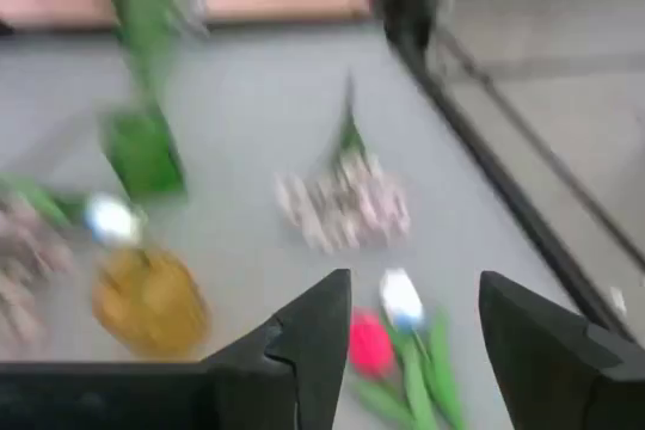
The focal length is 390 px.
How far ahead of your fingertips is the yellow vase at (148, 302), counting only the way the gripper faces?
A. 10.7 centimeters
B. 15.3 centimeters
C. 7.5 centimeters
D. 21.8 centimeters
A
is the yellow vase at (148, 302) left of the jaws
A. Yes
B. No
A
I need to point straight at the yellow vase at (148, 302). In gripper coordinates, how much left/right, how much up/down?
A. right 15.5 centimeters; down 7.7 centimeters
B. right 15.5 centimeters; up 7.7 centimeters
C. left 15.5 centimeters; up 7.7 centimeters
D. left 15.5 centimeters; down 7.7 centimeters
D
